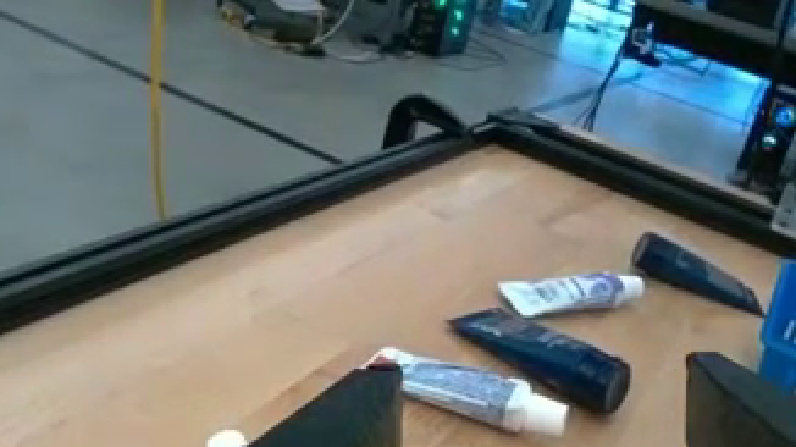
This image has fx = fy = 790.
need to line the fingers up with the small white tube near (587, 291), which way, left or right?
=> right
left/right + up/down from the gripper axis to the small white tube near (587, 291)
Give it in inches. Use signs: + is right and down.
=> (2.6, 5.8)
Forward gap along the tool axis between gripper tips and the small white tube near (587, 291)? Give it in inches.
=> 14.6
